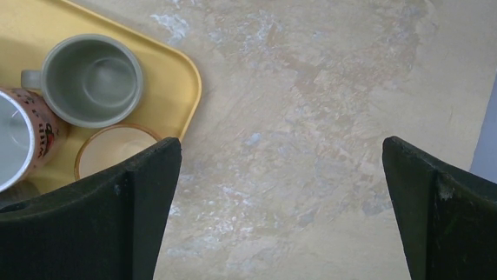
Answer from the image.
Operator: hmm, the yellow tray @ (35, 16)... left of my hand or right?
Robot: left
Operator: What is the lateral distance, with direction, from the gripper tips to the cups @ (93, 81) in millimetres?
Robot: 156 to the left
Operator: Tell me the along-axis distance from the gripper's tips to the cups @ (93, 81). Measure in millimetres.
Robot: 111
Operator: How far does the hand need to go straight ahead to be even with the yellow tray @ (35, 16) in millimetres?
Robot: 148
